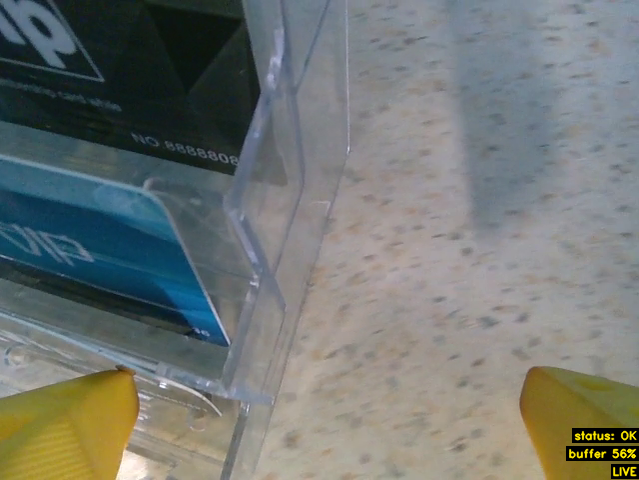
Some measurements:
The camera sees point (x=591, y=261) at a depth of 4.5 in.
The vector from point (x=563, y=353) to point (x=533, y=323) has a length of 0.4 in.
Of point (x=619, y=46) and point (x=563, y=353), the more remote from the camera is point (x=619, y=46).
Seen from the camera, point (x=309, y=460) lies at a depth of 4.2 in.
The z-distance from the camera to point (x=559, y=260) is 4.5 in.
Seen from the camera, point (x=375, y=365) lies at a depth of 4.4 in.
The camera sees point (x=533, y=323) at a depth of 4.3 in.
